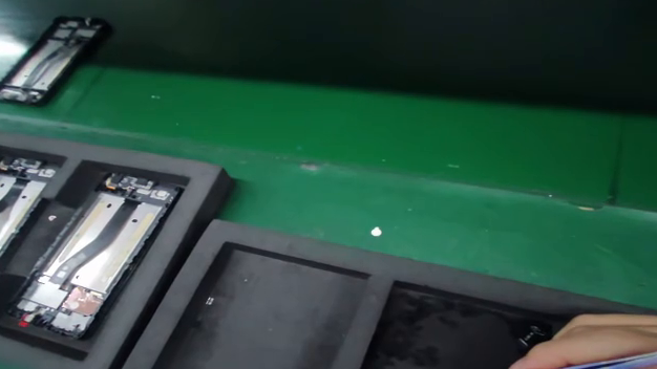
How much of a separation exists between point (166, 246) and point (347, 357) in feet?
0.507

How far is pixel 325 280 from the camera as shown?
0.217m

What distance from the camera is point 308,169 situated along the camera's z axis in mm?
292

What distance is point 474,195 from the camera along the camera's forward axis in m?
0.270

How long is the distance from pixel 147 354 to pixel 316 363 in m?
0.107

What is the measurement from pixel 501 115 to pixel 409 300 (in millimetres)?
241

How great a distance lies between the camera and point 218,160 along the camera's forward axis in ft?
0.986

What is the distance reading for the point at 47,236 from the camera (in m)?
0.257

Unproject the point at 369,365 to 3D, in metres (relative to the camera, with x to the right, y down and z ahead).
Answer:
(0.027, 0.146, 0.178)

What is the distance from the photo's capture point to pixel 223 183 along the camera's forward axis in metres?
0.267

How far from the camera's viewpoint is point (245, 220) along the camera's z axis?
26.1 centimetres

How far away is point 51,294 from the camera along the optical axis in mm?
217

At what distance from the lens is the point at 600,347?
124 millimetres

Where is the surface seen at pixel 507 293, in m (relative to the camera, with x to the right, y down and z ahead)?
(0.104, 0.083, 0.188)

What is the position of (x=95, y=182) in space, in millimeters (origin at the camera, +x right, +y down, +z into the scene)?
(-200, -3, 284)
